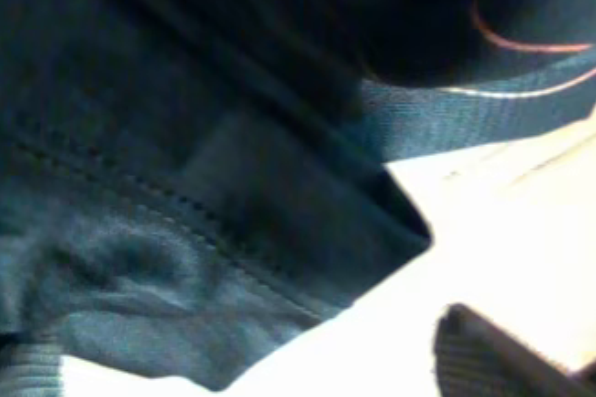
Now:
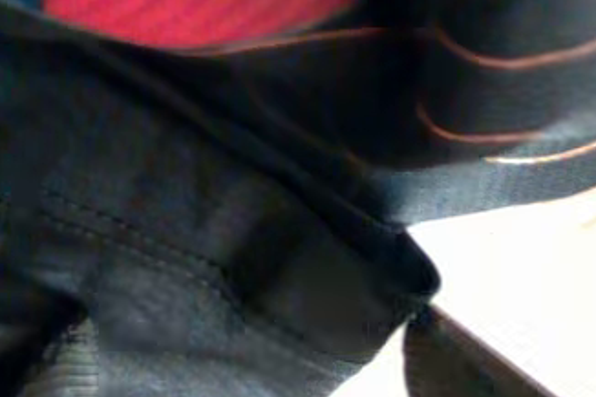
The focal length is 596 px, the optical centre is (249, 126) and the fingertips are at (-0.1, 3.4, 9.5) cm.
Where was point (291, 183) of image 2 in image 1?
[279, 112]
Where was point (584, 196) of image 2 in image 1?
[538, 141]
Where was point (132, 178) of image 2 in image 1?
[113, 100]
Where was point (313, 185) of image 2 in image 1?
[304, 112]
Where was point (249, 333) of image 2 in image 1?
[234, 276]
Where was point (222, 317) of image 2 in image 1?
[204, 262]
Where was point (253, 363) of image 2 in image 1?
[235, 304]
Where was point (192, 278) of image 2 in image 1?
[173, 223]
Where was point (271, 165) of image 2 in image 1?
[256, 88]
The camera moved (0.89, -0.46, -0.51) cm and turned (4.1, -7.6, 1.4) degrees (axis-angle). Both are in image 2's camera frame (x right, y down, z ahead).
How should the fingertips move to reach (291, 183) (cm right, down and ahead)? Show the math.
In image 1: (279, 112)
Lens distortion: small
With the camera's turn undone = (279, 112) rotated by (-4.1, 7.6, -1.4) degrees = (360, 153)
Parallax in x = 360 - 291 = 69 px
Pixels from centre = 360 - 249 = 111 px
Depth = (focal length × move right - pixels from centre × move ahead) / parallax = (596 × 0.89 - 111 × (-0.51)) / 69 = (530.44 - (-56.61)) / 69 = 587.05 / 69 = 8.5 cm
Right of the camera = (x - centre x) × depth / focal length = (291 - 249) × 8.5 / 596 = 0.6 cm
Down from the camera = (y - centre y) × depth / focal length = (183 - 126) × 8.5 / 596 = 0.8 cm
Offset = (right, down, depth) - fingertips = (0.6, 0.8, 8.5) - (-0.1, 3.4, 9.5) = (0.7, -2.6, -1.0) cm
Between the fingers? no
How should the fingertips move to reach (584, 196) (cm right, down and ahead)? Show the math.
In image 1: (538, 141)
Lens distortion: small
With the camera's turn undone = (538, 141) rotated by (-4.1, 7.6, -1.4) degrees = (645, 178)
Parallax in x = 645 - 584 = 61 px
Pixels from centre = 645 - 249 = 396 px
Depth = (focal length × move right - pixels from centre × move ahead) / parallax = (596 × 0.89 - 396 × (-0.51)) / 61 = (530.44 - (-201.96)) / 61 = 732.4 / 61 = 12.0 cm
Right of the camera = (x - centre x) × depth / focal length = (584 - 249) × 12.0 / 596 = 6.7 cm
Down from the camera = (y - centre y) × depth / focal length = (196 - 126) × 12.0 / 596 = 1.4 cm
Offset = (right, down, depth) - fingertips = (6.7, 1.4, 12.0) - (-0.1, 3.4, 9.5) = (6.8, -2.0, 2.5) cm
Between the fingers? no
